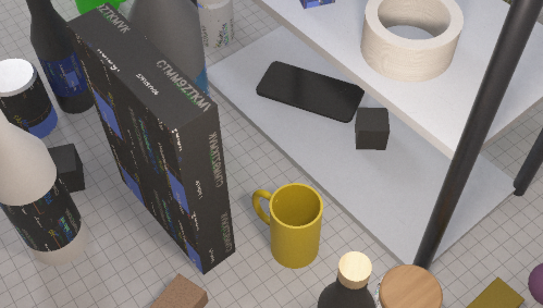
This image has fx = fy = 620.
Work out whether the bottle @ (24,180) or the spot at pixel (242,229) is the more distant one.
the spot at pixel (242,229)
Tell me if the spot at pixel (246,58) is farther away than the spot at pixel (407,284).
yes
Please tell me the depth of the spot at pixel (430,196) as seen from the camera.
0.86 m
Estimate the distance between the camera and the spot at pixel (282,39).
1.06 m
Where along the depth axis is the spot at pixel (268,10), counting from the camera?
0.73 m
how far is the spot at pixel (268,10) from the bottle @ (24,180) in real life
0.34 m
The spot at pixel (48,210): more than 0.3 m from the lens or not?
yes
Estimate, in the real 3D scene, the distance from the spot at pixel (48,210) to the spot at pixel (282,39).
0.50 m
